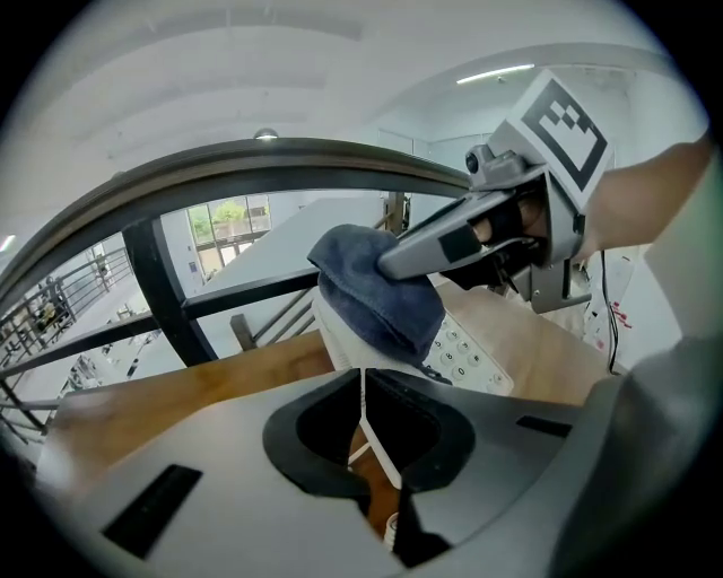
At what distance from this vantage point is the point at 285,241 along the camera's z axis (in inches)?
70.27

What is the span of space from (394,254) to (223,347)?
2698mm

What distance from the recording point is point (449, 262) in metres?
0.108

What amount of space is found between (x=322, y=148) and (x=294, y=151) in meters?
0.043

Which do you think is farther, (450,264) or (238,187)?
(238,187)

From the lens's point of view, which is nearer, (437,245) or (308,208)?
(437,245)

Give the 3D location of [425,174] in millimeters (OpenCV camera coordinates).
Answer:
(138, -253, 322)

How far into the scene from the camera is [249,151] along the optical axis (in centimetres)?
16.0

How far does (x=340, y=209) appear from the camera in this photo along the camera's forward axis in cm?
203.2

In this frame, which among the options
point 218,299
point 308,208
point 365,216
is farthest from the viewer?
point 365,216

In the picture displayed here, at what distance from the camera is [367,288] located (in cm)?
14.2

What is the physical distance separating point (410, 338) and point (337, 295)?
0.242 ft

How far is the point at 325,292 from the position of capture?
0.511ft

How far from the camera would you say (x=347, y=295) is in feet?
0.488

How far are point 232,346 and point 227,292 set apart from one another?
241.3 centimetres

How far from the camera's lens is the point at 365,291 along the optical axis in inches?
5.59

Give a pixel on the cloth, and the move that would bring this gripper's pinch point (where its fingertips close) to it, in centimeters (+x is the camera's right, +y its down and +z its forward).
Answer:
(379, 296), offset (0.6, -4.7, 3.0)

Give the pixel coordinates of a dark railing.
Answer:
(170, 294)

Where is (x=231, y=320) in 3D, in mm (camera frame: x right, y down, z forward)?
(-1660, 394, 1826)
